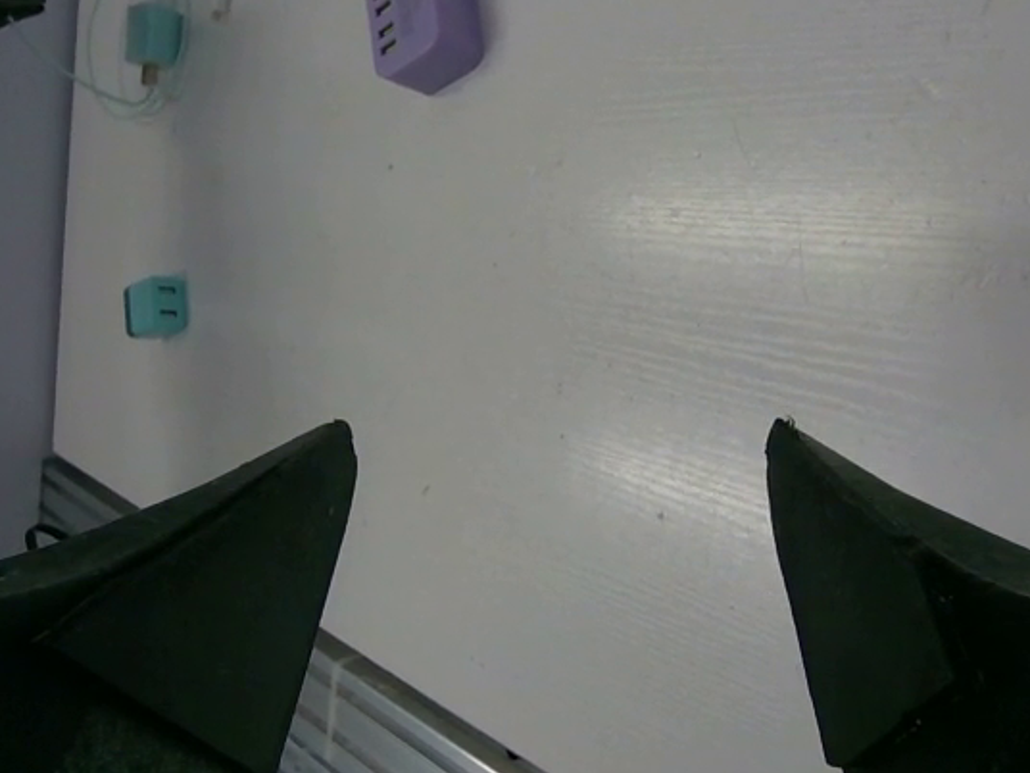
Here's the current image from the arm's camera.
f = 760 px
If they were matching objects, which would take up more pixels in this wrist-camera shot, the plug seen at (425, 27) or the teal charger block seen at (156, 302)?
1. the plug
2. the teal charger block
1.
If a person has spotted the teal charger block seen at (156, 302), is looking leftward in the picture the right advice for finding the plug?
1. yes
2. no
2.
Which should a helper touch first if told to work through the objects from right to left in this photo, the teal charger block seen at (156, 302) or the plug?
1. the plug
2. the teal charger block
1.
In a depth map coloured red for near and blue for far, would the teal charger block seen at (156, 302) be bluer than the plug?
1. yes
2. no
1.
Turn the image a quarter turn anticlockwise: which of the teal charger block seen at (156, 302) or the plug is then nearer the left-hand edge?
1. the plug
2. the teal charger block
1.
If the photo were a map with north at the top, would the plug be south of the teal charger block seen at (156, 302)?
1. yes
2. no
2.
